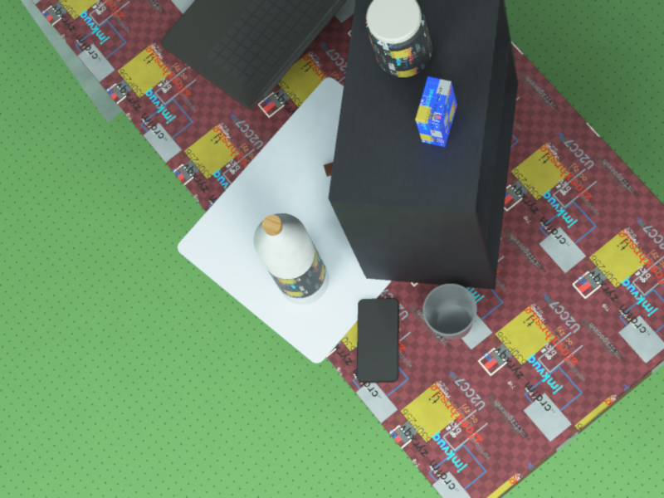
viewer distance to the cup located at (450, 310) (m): 3.41
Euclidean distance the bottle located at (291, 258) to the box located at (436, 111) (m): 0.40
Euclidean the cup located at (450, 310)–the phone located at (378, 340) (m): 0.13
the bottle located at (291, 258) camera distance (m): 3.24
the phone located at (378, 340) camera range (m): 3.41
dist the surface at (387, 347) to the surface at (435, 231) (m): 0.33
